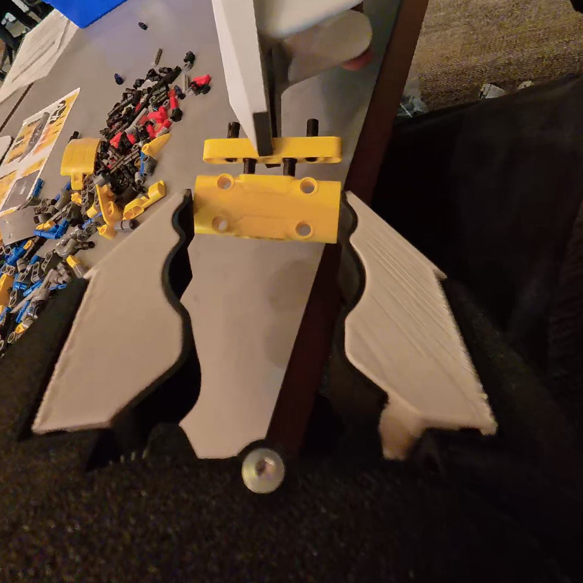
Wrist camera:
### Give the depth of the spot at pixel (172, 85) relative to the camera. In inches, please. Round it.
about 11 in

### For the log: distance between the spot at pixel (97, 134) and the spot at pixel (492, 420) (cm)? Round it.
about 37 cm

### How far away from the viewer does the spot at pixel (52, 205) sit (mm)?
about 296 mm

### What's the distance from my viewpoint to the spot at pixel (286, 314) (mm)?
about 158 mm

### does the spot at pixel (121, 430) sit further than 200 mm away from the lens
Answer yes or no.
no

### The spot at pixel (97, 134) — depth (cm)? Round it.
about 32 cm

